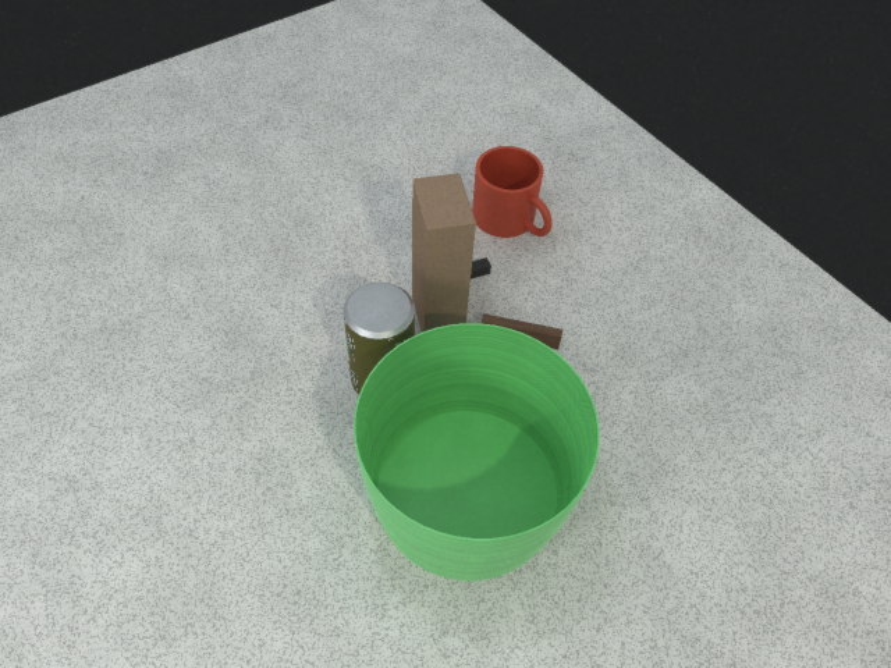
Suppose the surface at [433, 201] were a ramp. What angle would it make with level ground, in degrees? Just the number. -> 0
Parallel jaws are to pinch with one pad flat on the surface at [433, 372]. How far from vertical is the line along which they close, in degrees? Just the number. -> 84
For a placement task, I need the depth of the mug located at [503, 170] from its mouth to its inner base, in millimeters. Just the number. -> 67
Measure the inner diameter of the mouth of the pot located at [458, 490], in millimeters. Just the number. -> 198
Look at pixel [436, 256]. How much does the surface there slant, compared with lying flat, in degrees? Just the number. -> 90
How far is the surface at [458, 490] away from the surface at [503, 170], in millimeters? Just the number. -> 409
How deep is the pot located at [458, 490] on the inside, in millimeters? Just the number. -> 131
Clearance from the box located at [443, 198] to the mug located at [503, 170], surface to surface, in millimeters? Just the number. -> 98
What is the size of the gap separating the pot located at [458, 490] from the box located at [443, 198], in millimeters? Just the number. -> 77
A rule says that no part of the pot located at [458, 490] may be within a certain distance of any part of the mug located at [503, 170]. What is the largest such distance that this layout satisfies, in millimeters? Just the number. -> 225
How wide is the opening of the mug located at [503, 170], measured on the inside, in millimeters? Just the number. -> 69
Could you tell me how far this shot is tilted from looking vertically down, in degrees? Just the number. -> 36
